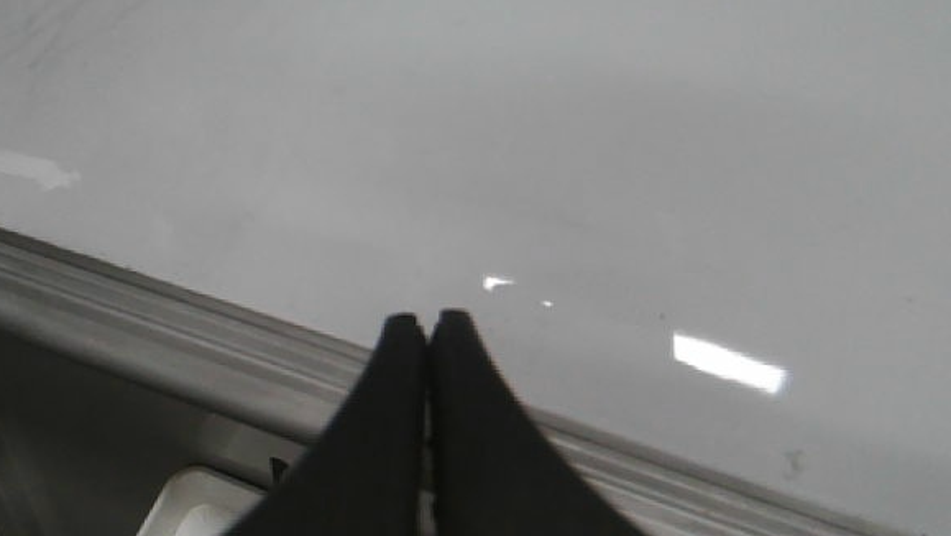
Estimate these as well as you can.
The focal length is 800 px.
<question>What's the z-distance of the faint grey curved trace seen at column 64, row 2 from the camera? No need to be exact.</question>
<answer>19 cm</answer>
<question>The faint grey curved trace seen at column 64, row 2 right of the gripper? Reply YES or NO.</question>
<answer>NO</answer>
<question>In this camera frame, is the faint grey curved trace seen at column 64, row 2 above or below where the gripper is pointing, i.e. should it move up or down?</question>
<answer>up</answer>
